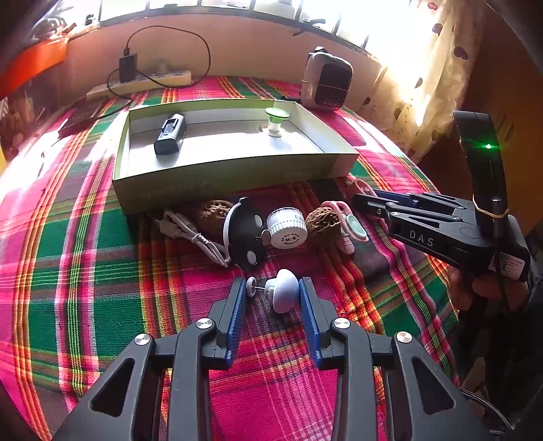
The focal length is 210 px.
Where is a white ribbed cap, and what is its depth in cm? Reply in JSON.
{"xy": [287, 227], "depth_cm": 13.7}
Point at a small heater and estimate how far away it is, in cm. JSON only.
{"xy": [326, 81], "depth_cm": 33.6}
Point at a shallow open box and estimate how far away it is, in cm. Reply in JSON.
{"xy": [217, 176], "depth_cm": 15.7}
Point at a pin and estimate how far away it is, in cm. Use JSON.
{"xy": [283, 293], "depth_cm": 11.1}
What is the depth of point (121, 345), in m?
0.09
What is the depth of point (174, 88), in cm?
33.9
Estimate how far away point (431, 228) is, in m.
0.11
